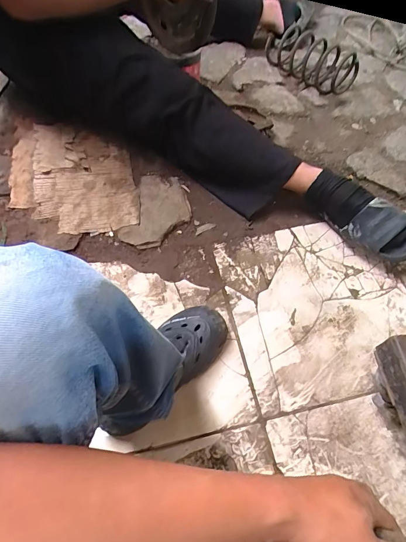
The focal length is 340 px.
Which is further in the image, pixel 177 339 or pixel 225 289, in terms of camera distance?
pixel 225 289

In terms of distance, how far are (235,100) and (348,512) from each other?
104.1cm

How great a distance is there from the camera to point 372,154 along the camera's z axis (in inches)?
36.14

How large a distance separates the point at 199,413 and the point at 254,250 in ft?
1.237

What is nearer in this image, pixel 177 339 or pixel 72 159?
pixel 177 339

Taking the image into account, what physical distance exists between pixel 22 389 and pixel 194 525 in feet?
0.468

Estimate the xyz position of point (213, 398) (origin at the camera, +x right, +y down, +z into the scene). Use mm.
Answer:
(19, 233, 627)

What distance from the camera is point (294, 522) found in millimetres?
243

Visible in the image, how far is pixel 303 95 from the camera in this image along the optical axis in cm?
105.2

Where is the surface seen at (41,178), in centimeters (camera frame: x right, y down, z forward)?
(-39.3, -22.6, 83.2)

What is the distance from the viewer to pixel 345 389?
641 millimetres

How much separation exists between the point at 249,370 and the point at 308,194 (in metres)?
0.413

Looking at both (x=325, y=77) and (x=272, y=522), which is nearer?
(x=272, y=522)

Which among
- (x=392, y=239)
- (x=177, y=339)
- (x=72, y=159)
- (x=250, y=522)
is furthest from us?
(x=72, y=159)

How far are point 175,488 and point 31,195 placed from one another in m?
0.779

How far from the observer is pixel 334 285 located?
751mm

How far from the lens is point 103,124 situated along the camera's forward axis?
0.892 meters

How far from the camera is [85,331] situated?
0.735 ft

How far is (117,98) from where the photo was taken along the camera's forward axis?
772mm

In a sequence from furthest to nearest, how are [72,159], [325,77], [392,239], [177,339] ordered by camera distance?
[325,77], [72,159], [392,239], [177,339]

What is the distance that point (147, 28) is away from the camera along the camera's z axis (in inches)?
40.70

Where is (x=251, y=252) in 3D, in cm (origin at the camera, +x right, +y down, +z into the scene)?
(11.4, -4.3, 79.6)

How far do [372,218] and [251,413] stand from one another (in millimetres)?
470
